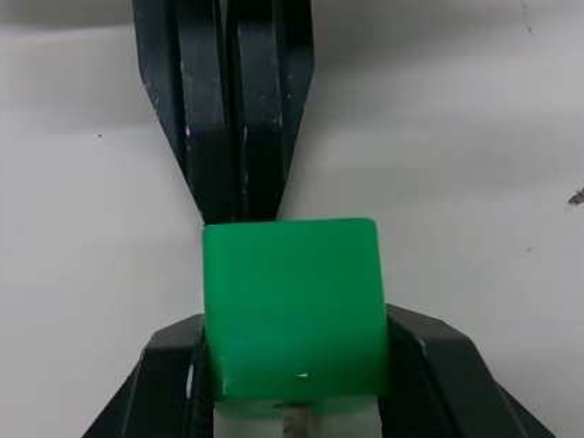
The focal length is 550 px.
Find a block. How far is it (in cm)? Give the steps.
Location: (294, 315)
Edge pixels: (290, 220), (300, 401)
Size in pixels = √((300 − 290)² + (401 − 220)²) = 181 px
Physical size ≈ 2.7 cm
Depth = focal length × physical size ÷ size in pixels = 550 × 2.7 ÷ 181 = 8.2 cm
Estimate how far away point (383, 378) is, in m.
0.080
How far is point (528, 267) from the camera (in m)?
0.110
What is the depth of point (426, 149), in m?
0.119
